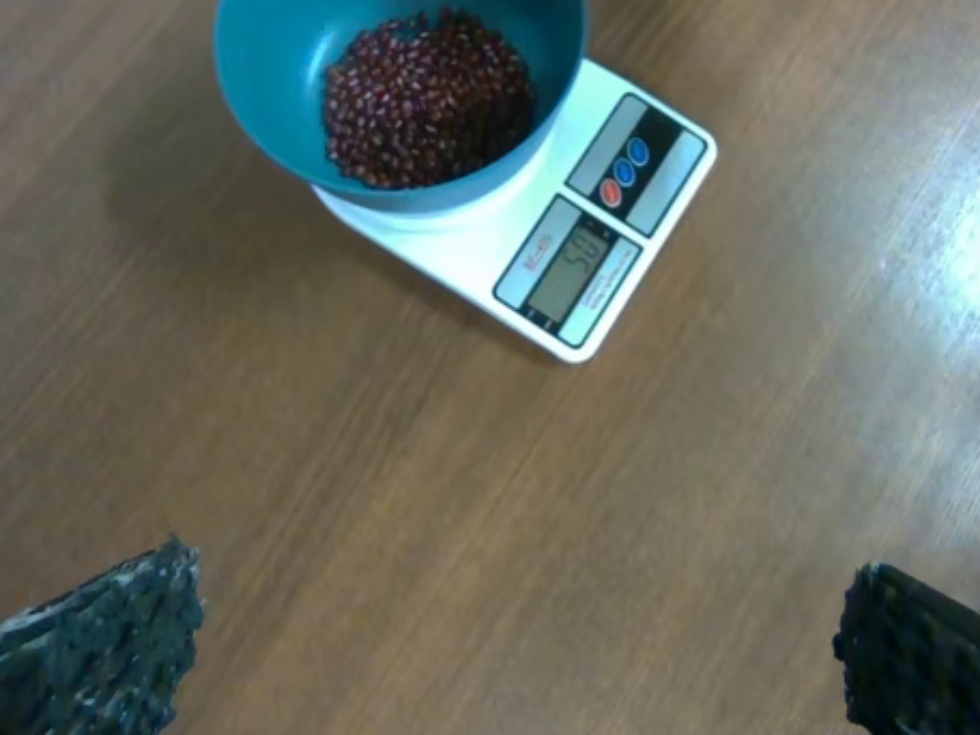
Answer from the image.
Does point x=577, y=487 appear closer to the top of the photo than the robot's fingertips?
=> Yes.
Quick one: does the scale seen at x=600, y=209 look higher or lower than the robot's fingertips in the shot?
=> The scale seen at x=600, y=209 is higher in the shot.
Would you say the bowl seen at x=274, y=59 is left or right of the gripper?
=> From what I can see, left.
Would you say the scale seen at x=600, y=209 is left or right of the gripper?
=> From what I can see, right.
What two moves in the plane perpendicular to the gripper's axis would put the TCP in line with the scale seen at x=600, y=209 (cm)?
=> Move 3.7 centimeters to the right and 2.7 centimeters down.
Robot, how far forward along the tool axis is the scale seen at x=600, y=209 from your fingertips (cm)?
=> Still 30.5 centimeters.
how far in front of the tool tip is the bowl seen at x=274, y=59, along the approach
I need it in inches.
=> I'd say 12.0 inches.
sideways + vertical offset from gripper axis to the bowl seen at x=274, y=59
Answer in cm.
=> The in-plane displacement from the gripper axis to the bowl seen at x=274, y=59 amounts to 12.9 centimeters to the left and 5.0 centimeters up.
